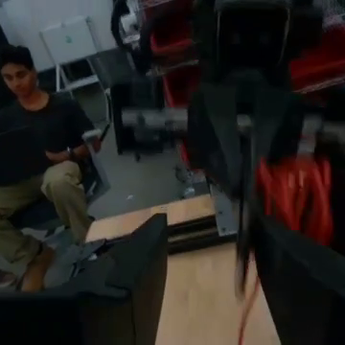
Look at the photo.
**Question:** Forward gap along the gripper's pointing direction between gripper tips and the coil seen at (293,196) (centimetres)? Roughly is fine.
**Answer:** 2

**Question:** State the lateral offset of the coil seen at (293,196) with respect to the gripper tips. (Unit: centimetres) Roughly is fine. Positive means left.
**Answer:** -3

